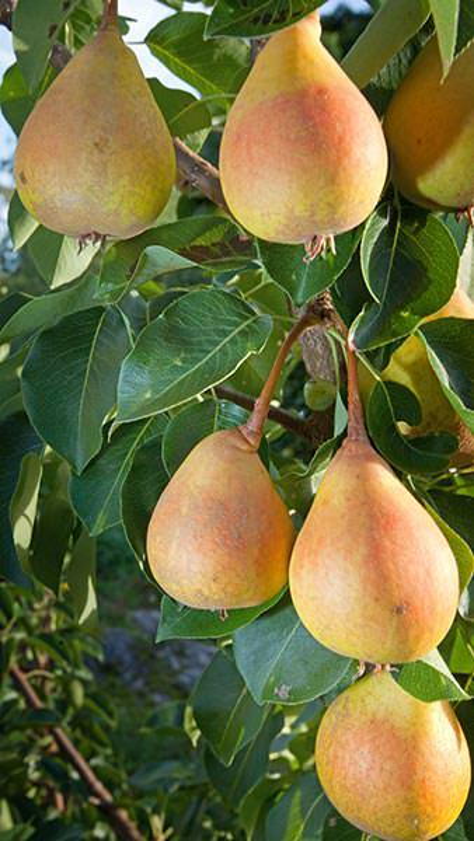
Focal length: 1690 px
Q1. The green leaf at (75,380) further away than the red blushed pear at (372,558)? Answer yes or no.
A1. yes

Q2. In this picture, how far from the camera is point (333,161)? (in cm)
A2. roughly 57.0 cm

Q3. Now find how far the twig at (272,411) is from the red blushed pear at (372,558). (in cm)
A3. roughly 19.7 cm

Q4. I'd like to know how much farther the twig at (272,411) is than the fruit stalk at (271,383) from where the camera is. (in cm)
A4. roughly 12.1 cm

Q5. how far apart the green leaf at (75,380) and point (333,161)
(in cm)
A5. roughly 20.1 cm

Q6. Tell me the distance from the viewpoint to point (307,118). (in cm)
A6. roughly 57.3 cm

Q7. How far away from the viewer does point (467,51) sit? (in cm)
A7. roughly 62.3 cm

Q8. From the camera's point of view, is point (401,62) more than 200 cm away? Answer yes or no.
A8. no

